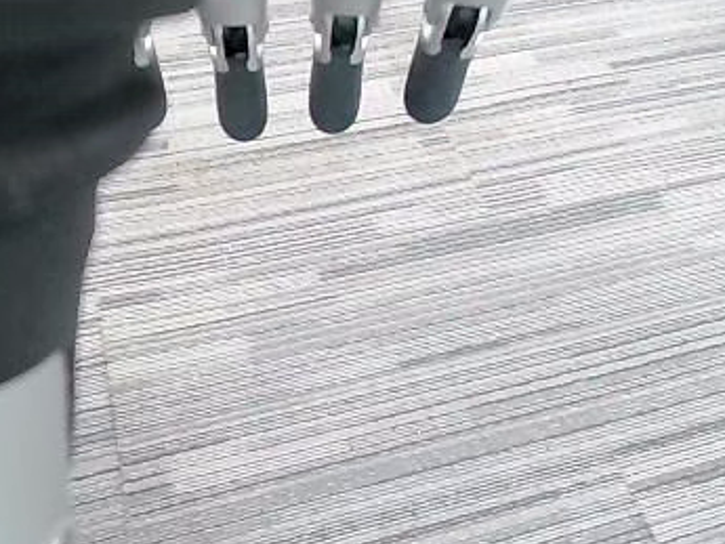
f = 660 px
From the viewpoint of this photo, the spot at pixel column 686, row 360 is 65.6 cm away.
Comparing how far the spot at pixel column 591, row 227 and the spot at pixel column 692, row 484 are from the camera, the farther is the spot at pixel column 591, row 227.
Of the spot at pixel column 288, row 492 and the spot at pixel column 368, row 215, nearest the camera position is the spot at pixel column 288, row 492.
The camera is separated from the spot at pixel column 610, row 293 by 68.1 cm.
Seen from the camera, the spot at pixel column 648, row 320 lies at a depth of 67.3 cm.
